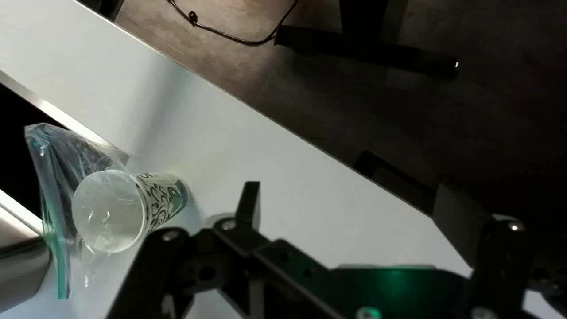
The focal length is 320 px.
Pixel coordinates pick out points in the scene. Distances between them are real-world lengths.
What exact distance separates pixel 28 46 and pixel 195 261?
57.5 cm

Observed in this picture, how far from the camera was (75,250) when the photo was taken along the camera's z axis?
0.338 meters

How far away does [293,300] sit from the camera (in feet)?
0.263

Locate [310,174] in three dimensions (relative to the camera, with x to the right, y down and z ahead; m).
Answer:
(0.033, 0.018, 0.429)

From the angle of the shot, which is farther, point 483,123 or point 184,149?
point 483,123

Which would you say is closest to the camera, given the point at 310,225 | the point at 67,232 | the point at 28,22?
the point at 67,232

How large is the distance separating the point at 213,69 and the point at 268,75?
24.2cm

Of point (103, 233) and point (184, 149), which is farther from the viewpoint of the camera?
point (184, 149)

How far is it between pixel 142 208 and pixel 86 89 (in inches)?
10.33

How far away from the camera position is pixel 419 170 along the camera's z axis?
4.072 ft

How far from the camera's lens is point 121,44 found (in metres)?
0.471

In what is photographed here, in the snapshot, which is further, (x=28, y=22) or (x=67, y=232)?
(x=28, y=22)

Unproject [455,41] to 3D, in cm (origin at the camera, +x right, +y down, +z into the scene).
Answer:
(61.8, -43.4, 118.3)

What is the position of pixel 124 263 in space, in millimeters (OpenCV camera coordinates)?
(-243, 156, 492)

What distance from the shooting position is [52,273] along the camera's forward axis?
1.698 feet

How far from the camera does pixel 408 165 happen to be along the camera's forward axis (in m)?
1.247

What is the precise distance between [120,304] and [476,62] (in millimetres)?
1374

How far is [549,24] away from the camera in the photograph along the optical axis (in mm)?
1120

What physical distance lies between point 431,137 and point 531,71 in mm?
396

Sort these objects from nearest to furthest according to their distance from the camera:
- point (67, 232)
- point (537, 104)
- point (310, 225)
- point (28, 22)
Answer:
point (67, 232), point (310, 225), point (28, 22), point (537, 104)

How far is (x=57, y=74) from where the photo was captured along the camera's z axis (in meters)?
0.494

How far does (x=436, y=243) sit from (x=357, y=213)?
0.102m

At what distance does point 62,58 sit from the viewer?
0.491 m
